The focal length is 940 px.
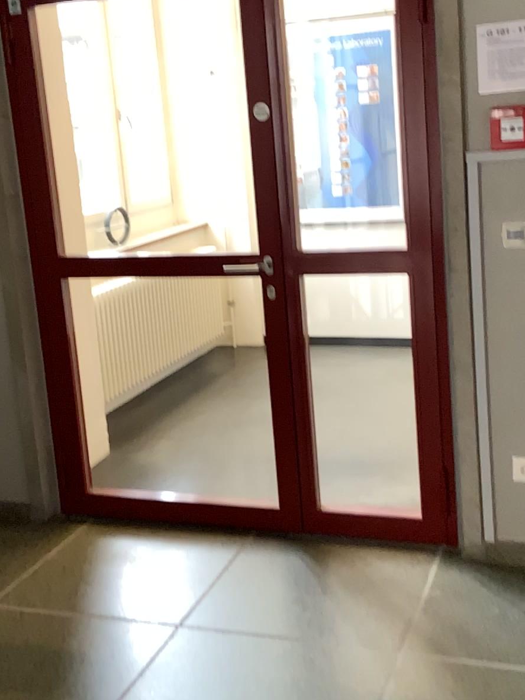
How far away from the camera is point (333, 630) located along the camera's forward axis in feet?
9.80

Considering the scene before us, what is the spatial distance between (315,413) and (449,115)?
222 cm

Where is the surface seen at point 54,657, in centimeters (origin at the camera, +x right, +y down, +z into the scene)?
(-63, 93, 299)

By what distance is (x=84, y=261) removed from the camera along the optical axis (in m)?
3.80

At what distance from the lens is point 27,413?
398 cm

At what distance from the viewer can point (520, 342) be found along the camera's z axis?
3.14 m

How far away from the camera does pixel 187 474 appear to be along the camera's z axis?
429 cm

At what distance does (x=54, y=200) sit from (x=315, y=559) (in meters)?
1.73

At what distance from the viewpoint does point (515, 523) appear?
10.9 ft

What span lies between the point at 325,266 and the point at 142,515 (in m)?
1.29

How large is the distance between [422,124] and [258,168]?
64 cm

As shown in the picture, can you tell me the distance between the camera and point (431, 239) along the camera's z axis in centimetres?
313

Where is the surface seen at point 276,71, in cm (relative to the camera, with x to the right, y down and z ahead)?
(5, -99, 327)

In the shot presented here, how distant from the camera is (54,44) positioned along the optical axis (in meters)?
4.04

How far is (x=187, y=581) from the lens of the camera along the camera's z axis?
338 centimetres

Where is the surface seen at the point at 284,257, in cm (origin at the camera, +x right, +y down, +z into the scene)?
(8, -33, 337)
